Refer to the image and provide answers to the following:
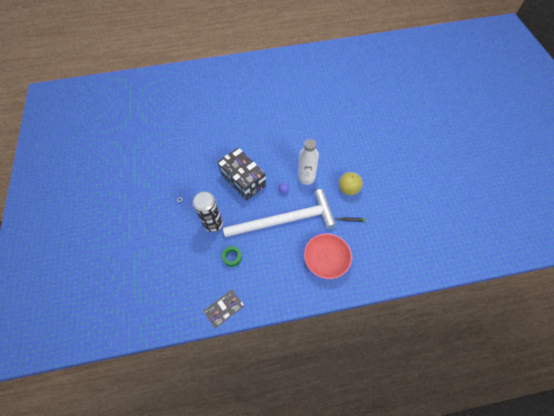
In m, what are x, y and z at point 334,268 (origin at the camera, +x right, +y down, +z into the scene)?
(0.146, 0.152, 0.867)

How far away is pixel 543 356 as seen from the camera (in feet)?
4.436

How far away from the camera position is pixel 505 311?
1.434 m

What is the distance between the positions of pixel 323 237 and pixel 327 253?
0.042 meters

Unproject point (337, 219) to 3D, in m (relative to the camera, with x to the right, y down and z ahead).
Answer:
(0.164, 0.032, 0.934)

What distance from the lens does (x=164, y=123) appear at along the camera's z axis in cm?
110.2

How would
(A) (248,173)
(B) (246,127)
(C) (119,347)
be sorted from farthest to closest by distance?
(B) (246,127)
(A) (248,173)
(C) (119,347)

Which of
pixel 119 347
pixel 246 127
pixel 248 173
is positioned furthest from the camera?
pixel 246 127

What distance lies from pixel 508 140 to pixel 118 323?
1.211 m

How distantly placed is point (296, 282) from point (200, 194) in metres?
0.320

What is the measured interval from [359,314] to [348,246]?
0.693 metres

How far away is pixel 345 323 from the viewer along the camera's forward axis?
4.664 feet

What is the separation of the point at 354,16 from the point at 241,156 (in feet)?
6.326

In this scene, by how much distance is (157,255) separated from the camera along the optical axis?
89.5 cm

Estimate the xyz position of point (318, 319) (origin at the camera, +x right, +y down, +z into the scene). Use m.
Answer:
(0.175, 0.465, 1.431)

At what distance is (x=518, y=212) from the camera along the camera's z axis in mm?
935

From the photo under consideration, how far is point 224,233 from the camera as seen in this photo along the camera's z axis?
0.895m

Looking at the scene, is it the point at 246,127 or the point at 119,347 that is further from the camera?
the point at 246,127

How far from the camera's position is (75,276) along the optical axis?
34.30 inches

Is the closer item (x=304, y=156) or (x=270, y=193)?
(x=304, y=156)

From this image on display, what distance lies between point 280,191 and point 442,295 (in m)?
0.963

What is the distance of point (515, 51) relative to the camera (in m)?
1.231
